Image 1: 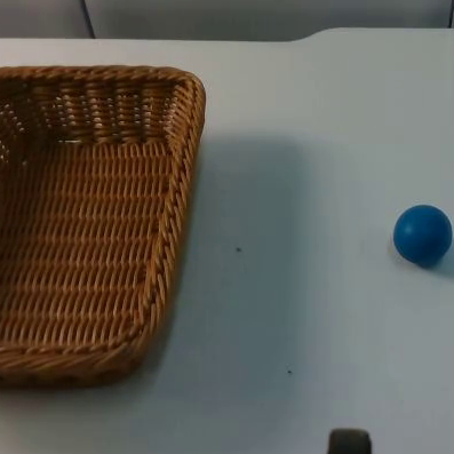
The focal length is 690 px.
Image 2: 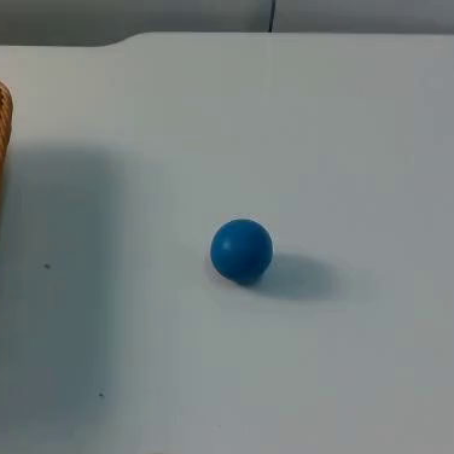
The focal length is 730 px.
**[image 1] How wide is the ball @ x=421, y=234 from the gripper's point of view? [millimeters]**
42 millimetres

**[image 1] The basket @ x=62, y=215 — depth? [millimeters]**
552 millimetres

